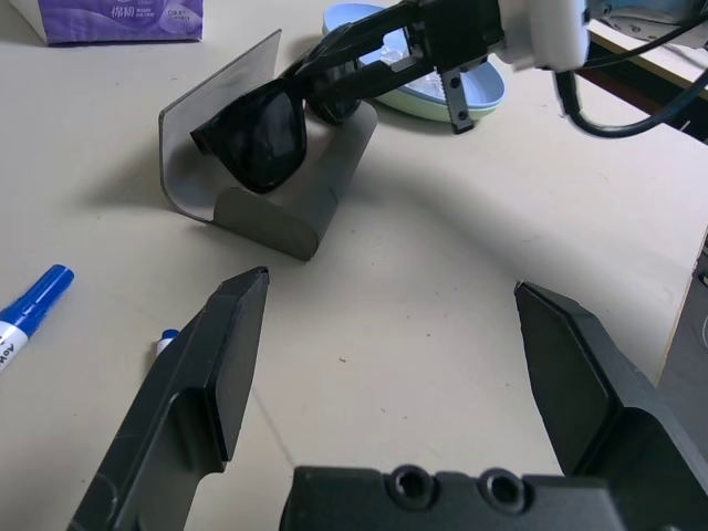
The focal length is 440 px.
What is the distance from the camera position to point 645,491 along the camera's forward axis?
7.3 cm

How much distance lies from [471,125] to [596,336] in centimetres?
20.9

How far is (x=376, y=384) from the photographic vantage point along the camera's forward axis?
0.672ft

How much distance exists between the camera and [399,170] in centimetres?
33.4

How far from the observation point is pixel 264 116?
24.4cm

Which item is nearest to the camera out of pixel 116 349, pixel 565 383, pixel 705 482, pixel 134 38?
pixel 705 482

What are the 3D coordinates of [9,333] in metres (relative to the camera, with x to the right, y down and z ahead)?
(-0.125, 0.024, 0.157)

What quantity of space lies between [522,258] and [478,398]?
129 millimetres

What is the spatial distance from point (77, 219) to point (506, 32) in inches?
9.49

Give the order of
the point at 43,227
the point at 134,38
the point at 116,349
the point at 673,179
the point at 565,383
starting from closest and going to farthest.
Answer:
the point at 565,383
the point at 116,349
the point at 43,227
the point at 134,38
the point at 673,179

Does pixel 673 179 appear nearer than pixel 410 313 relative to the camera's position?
No

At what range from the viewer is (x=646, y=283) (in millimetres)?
334

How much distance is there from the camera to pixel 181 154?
241 millimetres

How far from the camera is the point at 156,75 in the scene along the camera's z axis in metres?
0.321

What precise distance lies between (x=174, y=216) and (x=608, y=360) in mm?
216

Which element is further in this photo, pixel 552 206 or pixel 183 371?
pixel 552 206

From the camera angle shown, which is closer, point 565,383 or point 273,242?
point 565,383

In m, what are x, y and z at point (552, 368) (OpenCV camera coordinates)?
(0.046, 0.023, 0.101)

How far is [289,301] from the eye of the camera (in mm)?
221

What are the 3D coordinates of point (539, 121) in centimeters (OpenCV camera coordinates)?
(21.2, -16.9, 49.6)

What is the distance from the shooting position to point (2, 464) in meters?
0.143

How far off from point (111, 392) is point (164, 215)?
102mm
